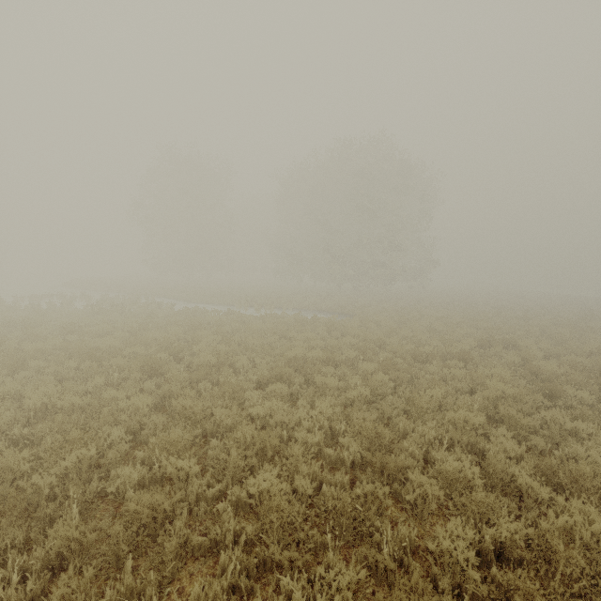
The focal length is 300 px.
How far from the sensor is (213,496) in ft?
13.8

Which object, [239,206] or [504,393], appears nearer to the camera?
[504,393]

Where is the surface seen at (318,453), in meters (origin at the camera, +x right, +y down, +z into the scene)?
(0.33, 2.74, 5.39)

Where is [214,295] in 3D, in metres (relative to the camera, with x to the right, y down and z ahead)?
(-7.44, -0.45, 26.02)

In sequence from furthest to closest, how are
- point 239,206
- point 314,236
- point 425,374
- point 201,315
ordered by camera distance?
1. point 239,206
2. point 314,236
3. point 201,315
4. point 425,374

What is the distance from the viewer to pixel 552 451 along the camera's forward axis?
5777mm

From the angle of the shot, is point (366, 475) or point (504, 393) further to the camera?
point (504, 393)

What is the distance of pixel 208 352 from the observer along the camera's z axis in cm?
913

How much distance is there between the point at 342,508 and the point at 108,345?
950 centimetres

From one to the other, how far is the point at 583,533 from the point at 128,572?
4784 mm

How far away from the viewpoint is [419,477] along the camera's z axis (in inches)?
179

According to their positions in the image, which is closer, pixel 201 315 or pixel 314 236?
pixel 201 315

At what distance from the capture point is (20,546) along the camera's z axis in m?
3.17

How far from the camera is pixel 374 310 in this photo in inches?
832

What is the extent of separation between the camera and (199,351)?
9906mm

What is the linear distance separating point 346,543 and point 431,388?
4.72 m

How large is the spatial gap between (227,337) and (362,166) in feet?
85.4

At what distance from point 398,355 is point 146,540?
28.9 feet

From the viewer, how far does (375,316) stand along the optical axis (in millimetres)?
17656

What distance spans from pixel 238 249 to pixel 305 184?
23.7 metres

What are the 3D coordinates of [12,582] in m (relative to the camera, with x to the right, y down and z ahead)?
(-2.72, 2.67, 2.84)

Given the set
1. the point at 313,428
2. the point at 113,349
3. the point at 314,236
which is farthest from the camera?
the point at 314,236

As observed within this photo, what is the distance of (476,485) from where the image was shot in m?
4.20
